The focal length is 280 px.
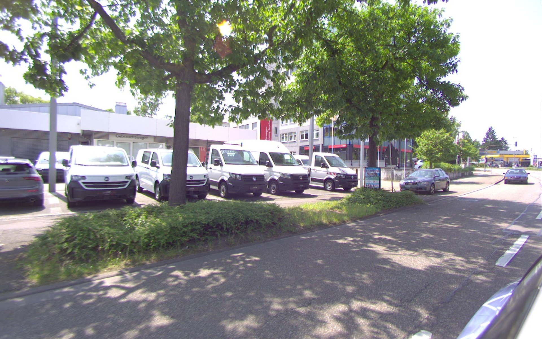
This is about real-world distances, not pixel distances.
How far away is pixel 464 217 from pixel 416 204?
2789 mm

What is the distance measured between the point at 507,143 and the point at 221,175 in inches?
3215

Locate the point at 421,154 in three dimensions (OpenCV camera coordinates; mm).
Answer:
(15508, -1167, 28294)

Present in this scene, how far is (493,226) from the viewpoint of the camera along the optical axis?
24.1 feet

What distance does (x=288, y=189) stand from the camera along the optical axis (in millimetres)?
13619

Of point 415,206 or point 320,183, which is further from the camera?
point 320,183

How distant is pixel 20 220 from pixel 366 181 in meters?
11.9

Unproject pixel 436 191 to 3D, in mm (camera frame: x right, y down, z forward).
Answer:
(10390, 1504, 17212)

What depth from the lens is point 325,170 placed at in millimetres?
17214

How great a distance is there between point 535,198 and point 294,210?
12.8 metres

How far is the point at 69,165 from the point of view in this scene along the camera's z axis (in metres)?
9.07

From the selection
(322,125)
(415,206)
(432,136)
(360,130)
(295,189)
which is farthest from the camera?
(432,136)

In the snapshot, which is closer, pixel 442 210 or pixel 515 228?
pixel 515 228

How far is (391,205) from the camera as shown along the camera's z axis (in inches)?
400

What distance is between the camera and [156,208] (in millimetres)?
6672

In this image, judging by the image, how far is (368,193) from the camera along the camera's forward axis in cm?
1107

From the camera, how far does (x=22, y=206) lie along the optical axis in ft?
28.7

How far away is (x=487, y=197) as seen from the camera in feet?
45.8

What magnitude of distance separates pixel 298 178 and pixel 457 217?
6856mm

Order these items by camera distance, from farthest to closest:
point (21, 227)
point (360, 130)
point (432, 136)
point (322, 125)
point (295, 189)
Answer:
point (432, 136) > point (322, 125) > point (295, 189) > point (360, 130) > point (21, 227)

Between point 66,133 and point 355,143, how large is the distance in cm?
3618

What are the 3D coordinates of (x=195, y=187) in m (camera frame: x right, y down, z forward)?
(-2.72, 0.77, 10.61)

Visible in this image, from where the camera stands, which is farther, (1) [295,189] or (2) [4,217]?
(1) [295,189]
